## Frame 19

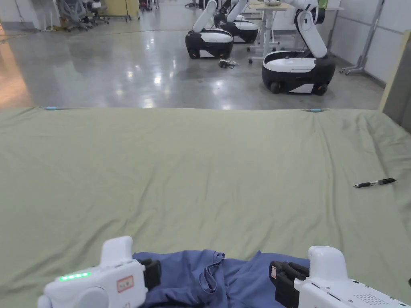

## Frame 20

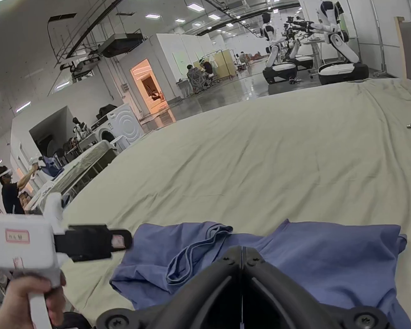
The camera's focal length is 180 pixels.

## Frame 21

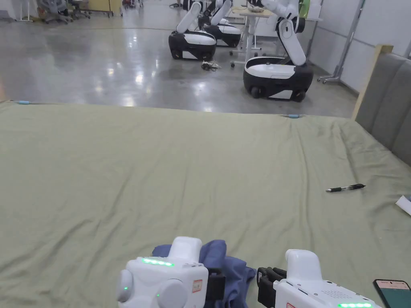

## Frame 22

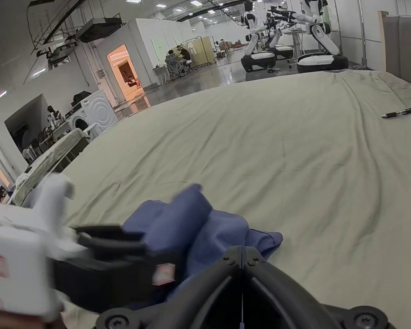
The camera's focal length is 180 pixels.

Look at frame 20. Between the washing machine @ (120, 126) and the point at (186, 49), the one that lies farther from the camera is the point at (186, 49).
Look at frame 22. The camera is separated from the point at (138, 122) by 0.97 meters.
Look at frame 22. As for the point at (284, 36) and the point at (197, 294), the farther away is the point at (284, 36).
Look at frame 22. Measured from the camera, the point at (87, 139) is 1.98 meters away.
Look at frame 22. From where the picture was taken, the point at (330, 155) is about 0.28 meters away.
